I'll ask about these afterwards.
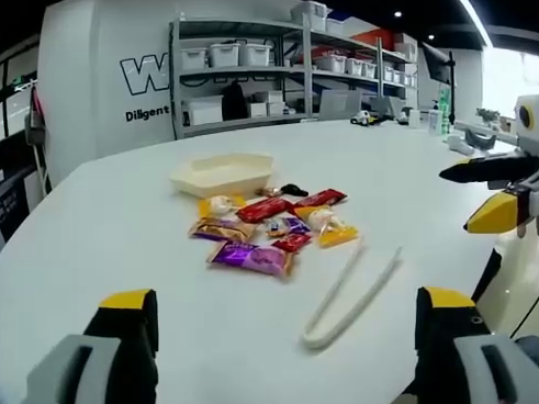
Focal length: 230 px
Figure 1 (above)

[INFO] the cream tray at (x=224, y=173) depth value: 49.3cm
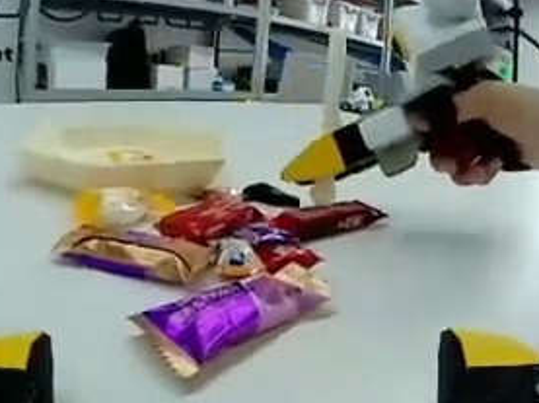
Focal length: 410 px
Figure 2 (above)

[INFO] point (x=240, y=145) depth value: 59.9cm
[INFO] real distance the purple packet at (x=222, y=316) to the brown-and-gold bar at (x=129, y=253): 7.6cm
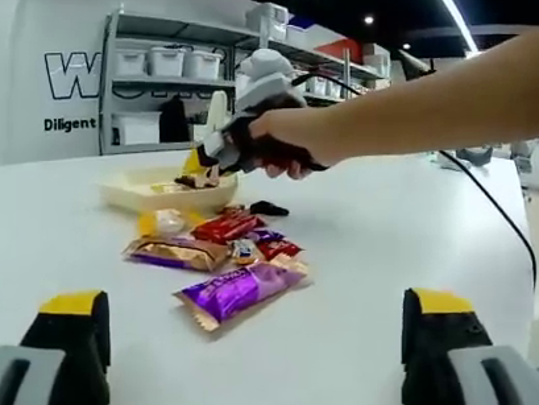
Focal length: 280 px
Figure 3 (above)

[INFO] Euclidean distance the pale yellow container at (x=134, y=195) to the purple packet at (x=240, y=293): 20.3cm
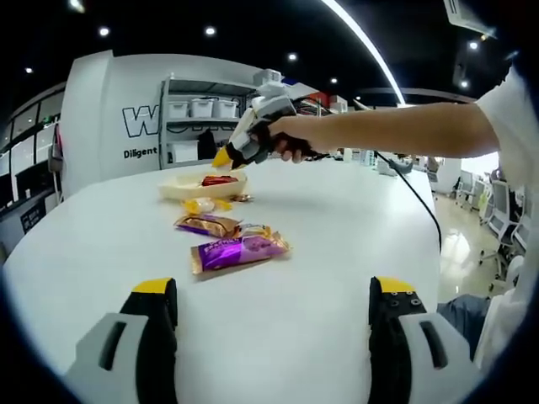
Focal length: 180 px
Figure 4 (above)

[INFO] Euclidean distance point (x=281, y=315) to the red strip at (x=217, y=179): 29.7cm
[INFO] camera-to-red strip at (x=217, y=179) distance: 34.5cm
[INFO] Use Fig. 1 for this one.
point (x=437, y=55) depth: 135.8cm
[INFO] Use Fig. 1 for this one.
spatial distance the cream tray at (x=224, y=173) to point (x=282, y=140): 42.9cm
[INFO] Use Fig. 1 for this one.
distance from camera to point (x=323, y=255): 24.2cm
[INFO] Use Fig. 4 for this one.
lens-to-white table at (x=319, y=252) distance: 16.9cm
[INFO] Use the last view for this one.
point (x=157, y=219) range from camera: 23.2cm
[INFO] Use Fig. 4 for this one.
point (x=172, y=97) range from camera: 192.0cm
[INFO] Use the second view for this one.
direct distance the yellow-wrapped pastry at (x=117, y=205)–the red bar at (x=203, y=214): 5.8cm
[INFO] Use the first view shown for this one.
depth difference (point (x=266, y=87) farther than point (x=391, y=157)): 221.4cm
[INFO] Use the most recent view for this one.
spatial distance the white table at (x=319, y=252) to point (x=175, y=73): 305.3cm
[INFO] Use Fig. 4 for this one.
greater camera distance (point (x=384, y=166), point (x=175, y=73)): Point (x=175, y=73)
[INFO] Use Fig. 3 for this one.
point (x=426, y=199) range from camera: 41.9cm
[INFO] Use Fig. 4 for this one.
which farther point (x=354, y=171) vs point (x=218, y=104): Point (x=218, y=104)
